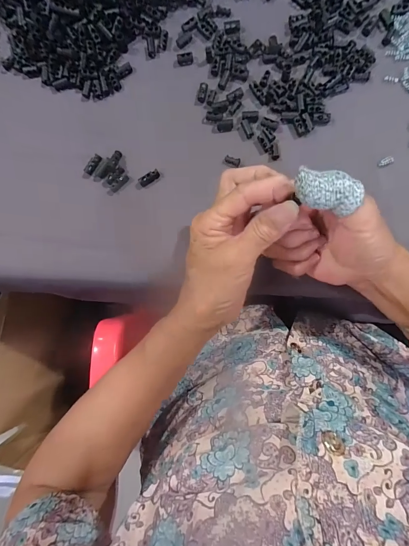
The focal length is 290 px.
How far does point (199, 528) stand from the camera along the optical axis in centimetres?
16.2

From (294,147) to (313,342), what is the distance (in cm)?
20.9

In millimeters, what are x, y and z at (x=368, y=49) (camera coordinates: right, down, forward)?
(175, -238, 311)

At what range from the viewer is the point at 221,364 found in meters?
0.318

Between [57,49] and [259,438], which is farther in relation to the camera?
[57,49]

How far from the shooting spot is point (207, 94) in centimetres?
32.5

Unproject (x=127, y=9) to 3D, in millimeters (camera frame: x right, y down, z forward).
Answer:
(-88, -299, 332)

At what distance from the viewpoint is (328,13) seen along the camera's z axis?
31.6cm

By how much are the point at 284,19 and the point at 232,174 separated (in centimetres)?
22.9

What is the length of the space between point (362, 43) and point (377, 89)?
0.168ft

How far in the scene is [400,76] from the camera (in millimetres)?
308

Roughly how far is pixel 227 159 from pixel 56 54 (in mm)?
239

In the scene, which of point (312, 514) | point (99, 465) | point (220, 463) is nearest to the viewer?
point (312, 514)

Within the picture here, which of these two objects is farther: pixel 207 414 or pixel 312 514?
pixel 207 414

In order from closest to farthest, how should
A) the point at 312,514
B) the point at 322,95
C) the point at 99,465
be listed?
the point at 312,514
the point at 99,465
the point at 322,95

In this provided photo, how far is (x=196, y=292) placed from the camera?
21.8 centimetres

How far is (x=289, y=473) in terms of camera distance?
0.177 meters

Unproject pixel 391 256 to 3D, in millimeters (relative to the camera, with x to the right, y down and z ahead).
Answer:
(141, -13, 220)

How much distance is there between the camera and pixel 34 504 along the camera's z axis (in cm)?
23.3

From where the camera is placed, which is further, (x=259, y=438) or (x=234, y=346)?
(x=234, y=346)

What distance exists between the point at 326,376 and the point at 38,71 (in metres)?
0.468

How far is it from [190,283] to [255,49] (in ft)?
0.930

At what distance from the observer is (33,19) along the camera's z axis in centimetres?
32.9
